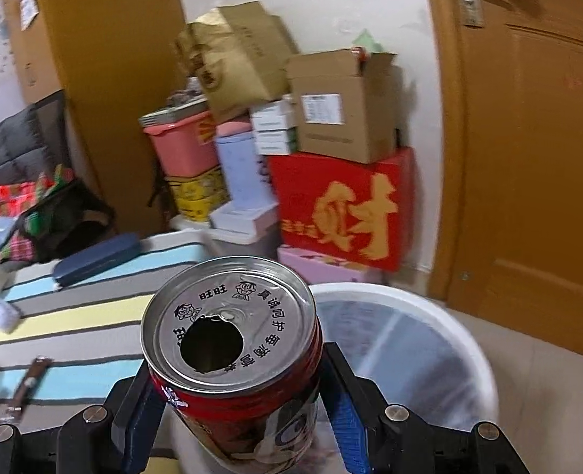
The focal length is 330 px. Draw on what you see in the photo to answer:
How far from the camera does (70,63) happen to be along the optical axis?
0.76 metres

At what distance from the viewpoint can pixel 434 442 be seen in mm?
66

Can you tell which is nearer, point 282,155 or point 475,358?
point 475,358

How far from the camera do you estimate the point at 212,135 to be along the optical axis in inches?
40.92

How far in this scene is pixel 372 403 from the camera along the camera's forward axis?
77 millimetres

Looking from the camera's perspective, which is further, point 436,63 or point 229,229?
point 229,229

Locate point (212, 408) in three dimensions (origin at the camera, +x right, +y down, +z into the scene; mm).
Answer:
(-17, 39, 66)

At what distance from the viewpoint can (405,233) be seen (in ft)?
2.83

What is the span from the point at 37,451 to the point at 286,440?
0.07 metres

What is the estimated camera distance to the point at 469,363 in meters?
0.22

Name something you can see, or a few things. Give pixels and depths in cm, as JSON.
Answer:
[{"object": "opened red can", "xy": [237, 363], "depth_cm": 7.1}, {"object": "white trash bin", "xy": [435, 321], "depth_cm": 25.8}]

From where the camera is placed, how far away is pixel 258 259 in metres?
0.10

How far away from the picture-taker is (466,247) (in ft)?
2.69

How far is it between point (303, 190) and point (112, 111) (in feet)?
2.27

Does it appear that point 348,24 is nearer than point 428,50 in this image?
No

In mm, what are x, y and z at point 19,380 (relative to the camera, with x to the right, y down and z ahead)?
(-283, 148, 232)

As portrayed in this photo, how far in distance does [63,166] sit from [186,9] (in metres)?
0.81

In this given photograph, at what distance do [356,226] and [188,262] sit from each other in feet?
1.86
